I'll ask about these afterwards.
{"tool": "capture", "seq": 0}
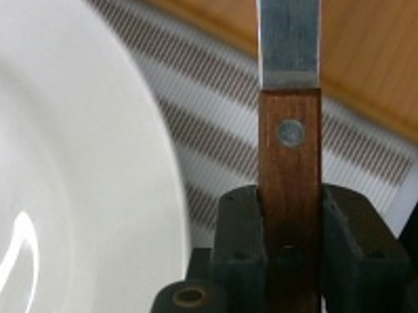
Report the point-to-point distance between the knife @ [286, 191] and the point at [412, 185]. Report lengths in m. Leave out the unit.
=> 0.085
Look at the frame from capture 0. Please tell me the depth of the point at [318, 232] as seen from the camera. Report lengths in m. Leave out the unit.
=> 0.091
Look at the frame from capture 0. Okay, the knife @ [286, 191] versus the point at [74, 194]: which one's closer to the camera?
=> knife @ [286, 191]
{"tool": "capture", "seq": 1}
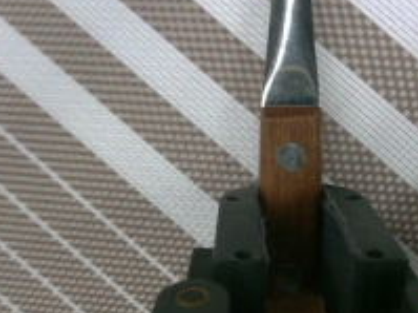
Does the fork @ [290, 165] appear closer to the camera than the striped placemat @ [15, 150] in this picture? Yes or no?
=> yes
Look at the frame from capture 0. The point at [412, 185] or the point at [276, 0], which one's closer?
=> point at [276, 0]
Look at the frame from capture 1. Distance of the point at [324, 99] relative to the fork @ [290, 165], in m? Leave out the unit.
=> 0.027
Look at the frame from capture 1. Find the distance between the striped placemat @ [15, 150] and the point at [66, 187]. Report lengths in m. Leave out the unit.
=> 0.017
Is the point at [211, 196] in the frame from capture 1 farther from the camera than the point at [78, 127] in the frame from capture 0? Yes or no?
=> no
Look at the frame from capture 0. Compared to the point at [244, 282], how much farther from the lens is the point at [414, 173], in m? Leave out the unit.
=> 0.087
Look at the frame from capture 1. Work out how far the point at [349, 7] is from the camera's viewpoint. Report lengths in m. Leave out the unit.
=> 0.109
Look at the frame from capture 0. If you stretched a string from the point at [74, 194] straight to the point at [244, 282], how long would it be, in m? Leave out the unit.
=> 0.104
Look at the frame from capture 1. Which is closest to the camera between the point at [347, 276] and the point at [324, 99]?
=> point at [347, 276]
